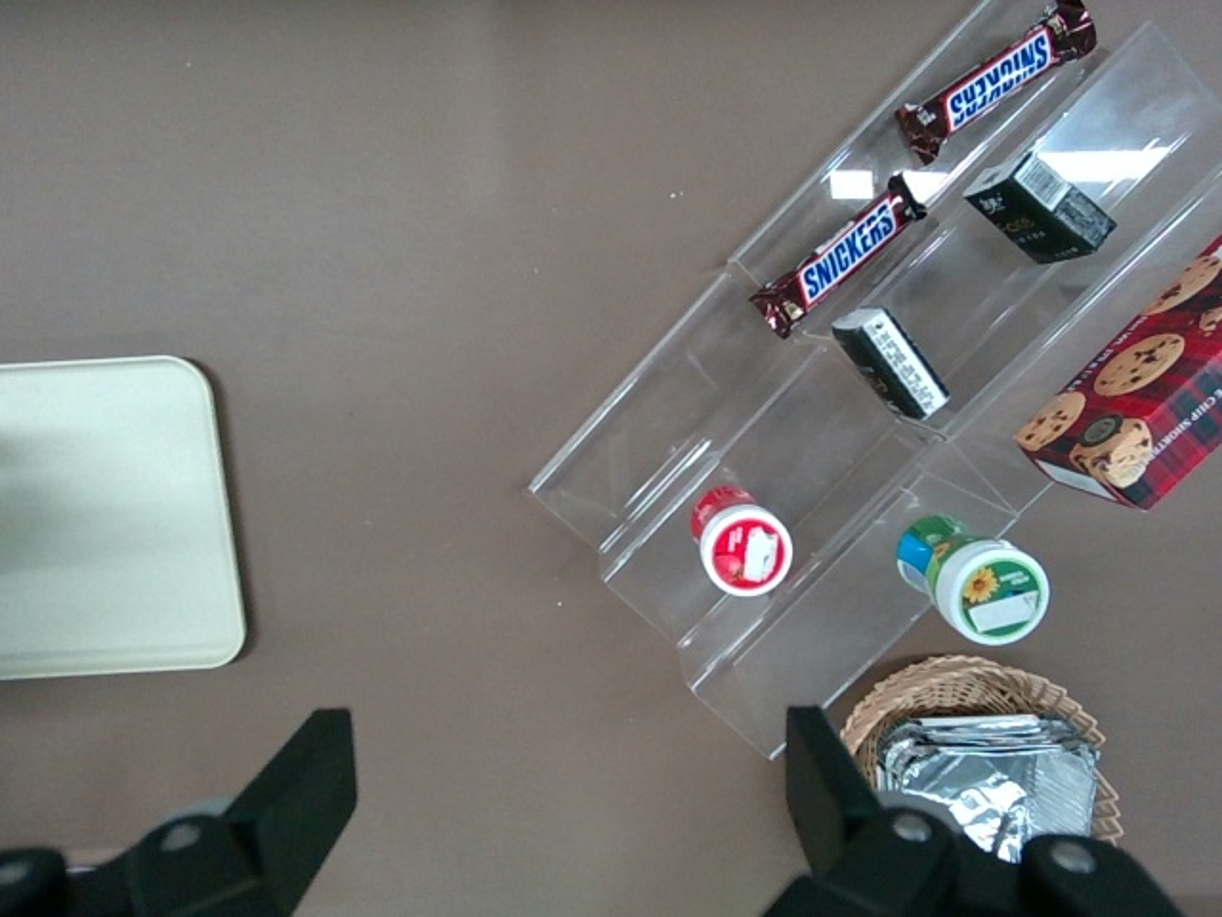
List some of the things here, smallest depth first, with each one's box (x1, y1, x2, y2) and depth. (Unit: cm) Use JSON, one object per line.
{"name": "white green round container", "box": [897, 516, 1050, 646], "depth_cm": 38.3}
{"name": "red white round container", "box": [691, 487, 792, 596], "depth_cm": 40.2}
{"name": "chocolate bar", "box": [832, 308, 949, 420], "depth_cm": 43.7}
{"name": "black white small box", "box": [964, 153, 1117, 264], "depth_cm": 43.9}
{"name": "chocolate bar", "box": [750, 176, 926, 338], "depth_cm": 49.0}
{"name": "clear acrylic organizer", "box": [531, 0, 1222, 755], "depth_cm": 59.6}
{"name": "wicker basket", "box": [842, 655, 1123, 844], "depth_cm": 61.0}

